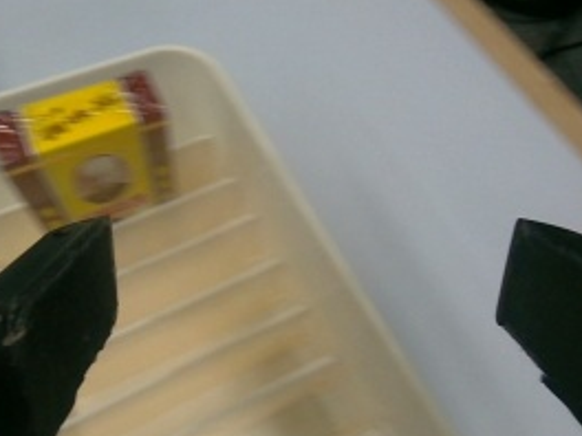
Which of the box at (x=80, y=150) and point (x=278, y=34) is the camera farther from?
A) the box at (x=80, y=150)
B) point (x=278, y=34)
B

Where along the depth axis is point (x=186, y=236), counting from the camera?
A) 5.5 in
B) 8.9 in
B

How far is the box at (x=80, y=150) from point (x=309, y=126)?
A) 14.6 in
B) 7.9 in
B

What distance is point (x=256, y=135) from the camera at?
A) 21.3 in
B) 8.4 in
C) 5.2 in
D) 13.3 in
B

